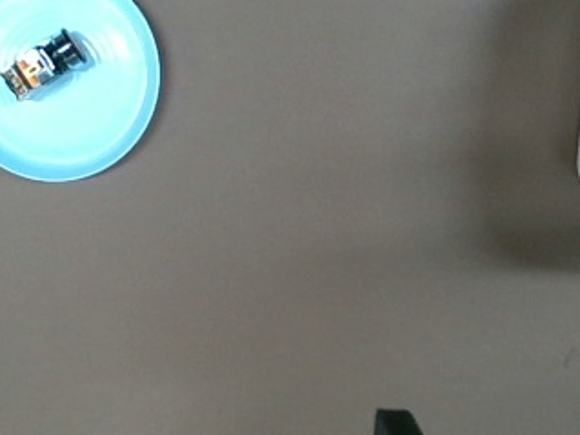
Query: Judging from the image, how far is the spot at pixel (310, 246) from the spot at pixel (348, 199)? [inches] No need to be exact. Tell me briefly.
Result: roughly 2 inches
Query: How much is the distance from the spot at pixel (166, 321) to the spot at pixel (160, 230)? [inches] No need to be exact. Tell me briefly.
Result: Approximately 3 inches.
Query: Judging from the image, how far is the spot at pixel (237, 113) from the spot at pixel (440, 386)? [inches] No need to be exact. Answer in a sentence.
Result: That's roughly 12 inches.
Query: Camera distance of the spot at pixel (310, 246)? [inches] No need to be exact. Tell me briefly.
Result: 25 inches.
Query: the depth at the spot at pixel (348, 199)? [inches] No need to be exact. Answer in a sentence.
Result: It's roughly 25 inches from the lens.
